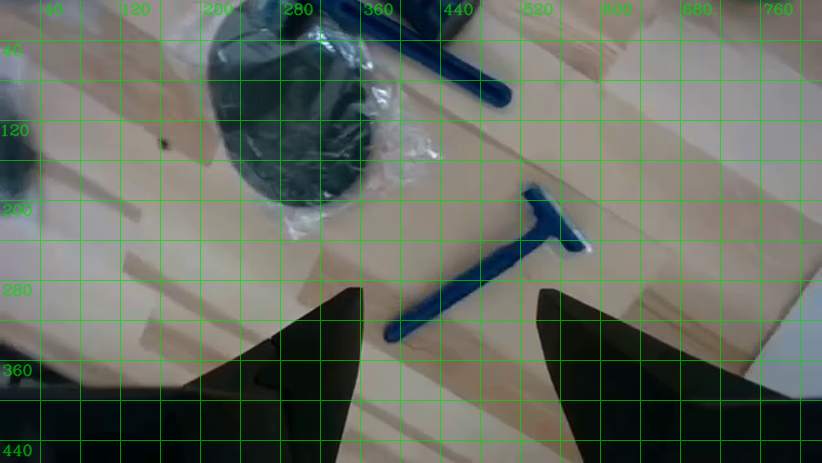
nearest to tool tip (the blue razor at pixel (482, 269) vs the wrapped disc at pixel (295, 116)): the blue razor
